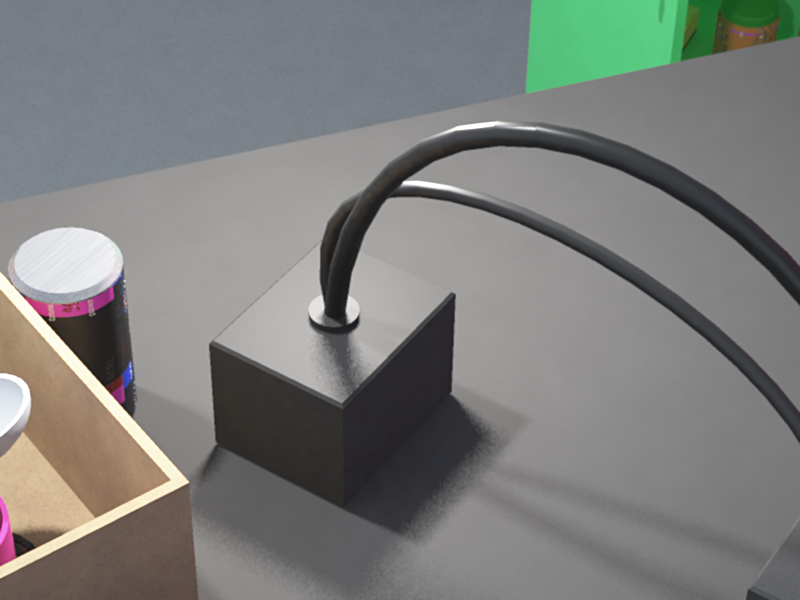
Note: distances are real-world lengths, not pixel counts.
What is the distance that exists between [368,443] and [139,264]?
0.25 meters

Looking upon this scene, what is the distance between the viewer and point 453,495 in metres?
1.22

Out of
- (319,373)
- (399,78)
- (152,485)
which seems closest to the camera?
(152,485)

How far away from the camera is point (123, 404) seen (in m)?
1.24

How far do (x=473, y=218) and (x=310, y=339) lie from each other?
0.25 m

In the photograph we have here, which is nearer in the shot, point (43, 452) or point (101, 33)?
point (43, 452)

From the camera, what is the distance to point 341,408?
1151 mm

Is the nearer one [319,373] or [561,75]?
[319,373]

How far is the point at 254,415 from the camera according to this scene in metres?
1.20

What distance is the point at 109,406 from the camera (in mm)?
1099

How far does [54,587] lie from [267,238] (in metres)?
0.41

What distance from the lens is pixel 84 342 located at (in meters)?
1.19

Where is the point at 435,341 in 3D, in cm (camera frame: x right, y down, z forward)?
(2.1, 2.5, 122.6)

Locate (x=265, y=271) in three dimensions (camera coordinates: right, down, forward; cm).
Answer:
(-9.0, -1.9, 136.4)

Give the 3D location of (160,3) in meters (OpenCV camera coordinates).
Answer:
(-0.378, -0.468, 3.231)

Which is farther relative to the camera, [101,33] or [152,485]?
[101,33]

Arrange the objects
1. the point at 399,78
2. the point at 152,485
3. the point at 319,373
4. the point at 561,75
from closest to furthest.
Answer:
the point at 152,485, the point at 319,373, the point at 561,75, the point at 399,78

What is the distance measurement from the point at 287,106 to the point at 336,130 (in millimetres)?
94

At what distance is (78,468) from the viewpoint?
118.3cm

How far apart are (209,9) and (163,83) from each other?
0.21 m

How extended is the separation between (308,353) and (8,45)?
2.08 m

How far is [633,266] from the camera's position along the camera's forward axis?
1.09 m

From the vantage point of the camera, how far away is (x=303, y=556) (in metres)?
1.18
